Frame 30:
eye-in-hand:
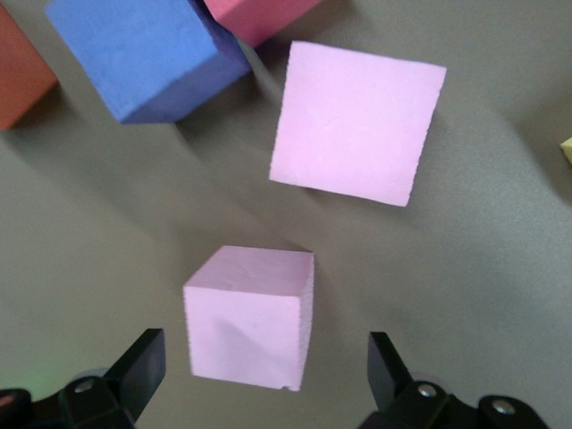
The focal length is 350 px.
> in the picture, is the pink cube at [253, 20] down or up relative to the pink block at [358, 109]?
up
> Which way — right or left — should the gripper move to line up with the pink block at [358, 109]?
right
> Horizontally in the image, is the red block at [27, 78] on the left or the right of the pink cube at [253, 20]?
left
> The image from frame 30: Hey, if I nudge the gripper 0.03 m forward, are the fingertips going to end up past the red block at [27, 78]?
no
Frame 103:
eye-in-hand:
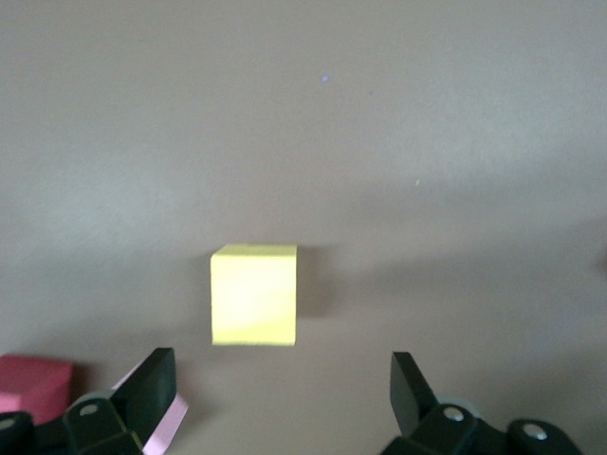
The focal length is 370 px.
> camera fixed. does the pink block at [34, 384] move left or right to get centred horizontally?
right
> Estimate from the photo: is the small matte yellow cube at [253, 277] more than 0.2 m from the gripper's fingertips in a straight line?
no
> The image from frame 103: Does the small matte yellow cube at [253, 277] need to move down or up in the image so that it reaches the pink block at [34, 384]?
down
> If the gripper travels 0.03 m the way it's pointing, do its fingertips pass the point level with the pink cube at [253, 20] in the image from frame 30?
yes
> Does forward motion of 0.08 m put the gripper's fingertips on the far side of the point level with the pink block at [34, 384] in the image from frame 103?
no
